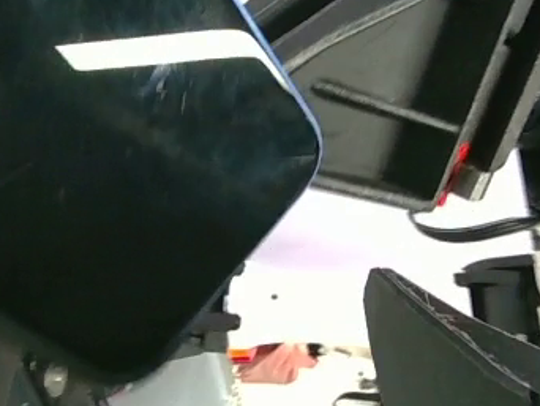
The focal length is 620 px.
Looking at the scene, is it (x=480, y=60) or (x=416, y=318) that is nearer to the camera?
(x=416, y=318)

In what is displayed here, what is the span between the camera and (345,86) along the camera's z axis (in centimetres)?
15.4

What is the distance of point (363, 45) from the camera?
0.154 metres

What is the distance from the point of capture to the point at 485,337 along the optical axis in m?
0.102

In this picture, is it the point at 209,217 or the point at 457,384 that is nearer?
the point at 457,384

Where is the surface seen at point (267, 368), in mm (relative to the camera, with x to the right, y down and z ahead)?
(-7, 380, 1429)

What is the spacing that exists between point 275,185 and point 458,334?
0.051 m

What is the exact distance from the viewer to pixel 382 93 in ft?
0.530

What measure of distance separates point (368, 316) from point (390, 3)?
73mm

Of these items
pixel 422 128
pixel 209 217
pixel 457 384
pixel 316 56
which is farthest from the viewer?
pixel 422 128

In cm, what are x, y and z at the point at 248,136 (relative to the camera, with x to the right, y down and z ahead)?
(-0.5, -1.4, 12.8)

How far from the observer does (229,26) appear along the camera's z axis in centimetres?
11.6

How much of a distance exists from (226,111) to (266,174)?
0.059 feet

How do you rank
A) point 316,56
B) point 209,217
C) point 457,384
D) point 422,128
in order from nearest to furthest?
point 457,384 < point 209,217 < point 316,56 < point 422,128

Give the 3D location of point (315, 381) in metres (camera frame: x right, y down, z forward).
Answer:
(0.204, 0.824, 2.896)

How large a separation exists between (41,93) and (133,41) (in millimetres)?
19

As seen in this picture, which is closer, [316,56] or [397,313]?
[397,313]

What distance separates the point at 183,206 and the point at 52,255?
2.8 centimetres

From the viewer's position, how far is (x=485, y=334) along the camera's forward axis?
104 mm

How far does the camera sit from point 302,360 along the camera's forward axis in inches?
60.72

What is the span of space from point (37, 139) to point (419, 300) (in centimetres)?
7.5

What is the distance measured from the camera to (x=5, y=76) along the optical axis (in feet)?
0.307

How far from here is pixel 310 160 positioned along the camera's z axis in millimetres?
139
